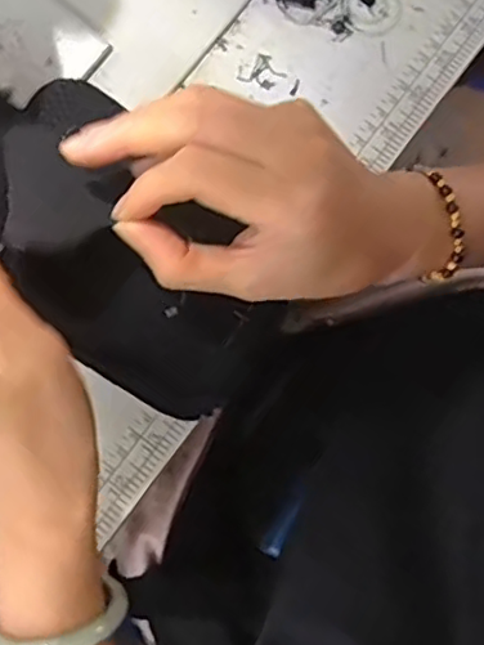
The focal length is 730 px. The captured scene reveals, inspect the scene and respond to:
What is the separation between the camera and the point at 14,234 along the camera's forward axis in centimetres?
26.6

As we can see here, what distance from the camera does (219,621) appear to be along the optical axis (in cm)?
49.2

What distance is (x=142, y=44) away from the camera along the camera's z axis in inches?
14.81

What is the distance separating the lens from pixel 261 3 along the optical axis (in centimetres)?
39.6

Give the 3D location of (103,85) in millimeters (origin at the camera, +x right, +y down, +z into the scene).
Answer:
(-74, -126, 374)

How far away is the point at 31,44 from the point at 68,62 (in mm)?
21

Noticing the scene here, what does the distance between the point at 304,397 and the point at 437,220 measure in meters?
0.16

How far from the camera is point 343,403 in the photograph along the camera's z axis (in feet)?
1.39

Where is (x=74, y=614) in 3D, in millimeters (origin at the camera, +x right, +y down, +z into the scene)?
(-64, 109, 284)

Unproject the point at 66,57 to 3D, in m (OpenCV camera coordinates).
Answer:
(-0.091, -0.137, 0.360)

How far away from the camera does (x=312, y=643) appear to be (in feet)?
0.88

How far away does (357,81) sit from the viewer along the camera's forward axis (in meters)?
0.39

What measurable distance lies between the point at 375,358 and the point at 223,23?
0.20 meters

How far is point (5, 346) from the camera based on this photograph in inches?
9.25

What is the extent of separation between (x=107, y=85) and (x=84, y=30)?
30 mm

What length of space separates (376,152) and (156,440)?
19.0cm

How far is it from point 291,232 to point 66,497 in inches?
4.93

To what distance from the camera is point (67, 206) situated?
0.28 meters
